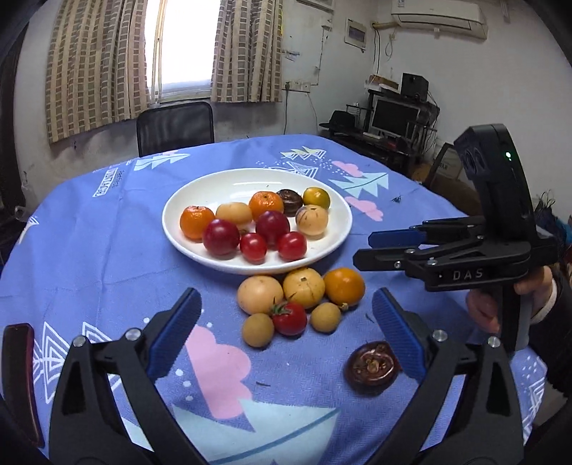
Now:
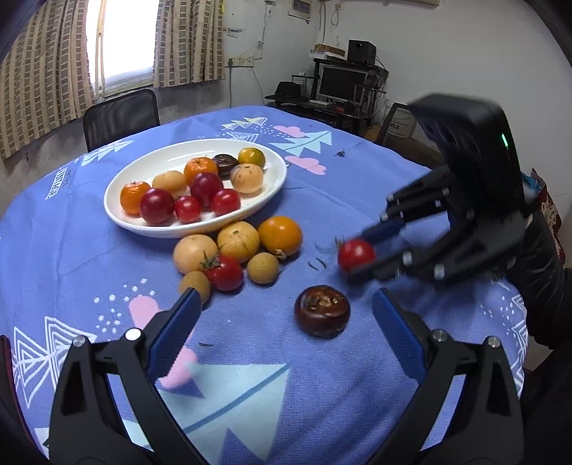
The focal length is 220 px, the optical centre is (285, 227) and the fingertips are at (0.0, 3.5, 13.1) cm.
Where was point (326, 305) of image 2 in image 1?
[374, 369]
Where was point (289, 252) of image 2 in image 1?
[351, 304]
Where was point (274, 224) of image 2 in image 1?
[340, 276]
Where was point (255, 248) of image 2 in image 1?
[320, 297]
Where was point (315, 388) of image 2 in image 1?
[359, 431]
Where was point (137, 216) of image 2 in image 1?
[197, 241]
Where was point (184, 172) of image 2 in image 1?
[250, 204]
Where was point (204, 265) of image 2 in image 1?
[272, 311]
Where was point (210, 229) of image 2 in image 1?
[277, 272]
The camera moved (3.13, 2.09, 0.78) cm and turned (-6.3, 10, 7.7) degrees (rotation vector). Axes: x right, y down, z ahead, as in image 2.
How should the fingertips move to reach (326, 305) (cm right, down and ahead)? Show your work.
Same point in image 1: (374, 369)
Lens distortion: too large to triangulate
Depth ≈ 14.9 cm
Right of the camera ≈ 2.9 cm
Down from the camera ≈ 5.6 cm
From the fingertips = (right, down, depth) - fingertips = (2.9, 5.6, 14.9) - (0.0, 3.5, 13.1) = (2.9, 2.1, 1.8) cm
Would closing now pinch that exact spot? no
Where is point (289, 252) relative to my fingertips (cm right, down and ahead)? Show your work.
Same point in image 1: (351, 304)
Lens distortion: too large to triangulate
Depth ≈ 19.6 cm
Right of the camera = (x - centre x) · depth / focal length = (289 - 285) · 19.6 / 220 = 0.4 cm
Down from the camera = (y - centre y) · depth / focal length = (252 - 227) · 19.6 / 220 = 2.2 cm
From the fingertips = (right, down, depth) - fingertips = (0.4, 2.2, 19.6) - (0.0, 3.5, 13.1) = (0.4, -1.3, 6.5) cm
Would closing now pinch that exact spot? no
